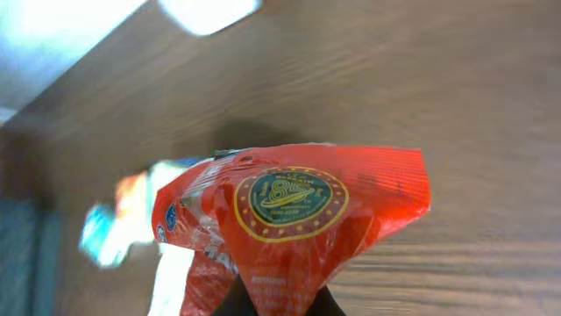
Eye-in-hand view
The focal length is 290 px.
Q1. What's the distance to the spot at (427, 290) from the camera position, in centimetres?
A1. 17.9

Q2. The crinkly red plastic snack packet at (298, 211) is how far from the camera, in centimetres?
A2. 7.8

Q3. Now determine: the spot at (80, 295) or the spot at (352, 81), which is farther from the camera?
A3. spot at (80, 295)

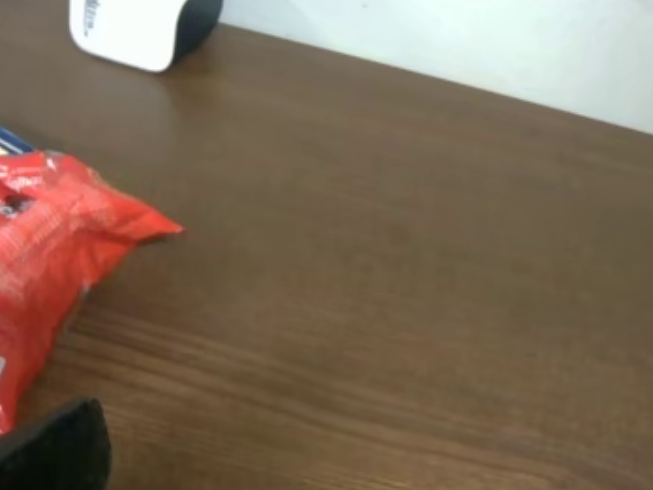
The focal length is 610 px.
Q4. What's the distance to the spot at (359, 383) from the camera position, in centimetres?
A4. 30.3

Q5. The spot at (246, 250) is how far from the camera, in centimetres?
A5. 36.5

Q6. Now determine: the spot at (468, 156) or the spot at (227, 258), which is farther from the camera?
A6. spot at (468, 156)

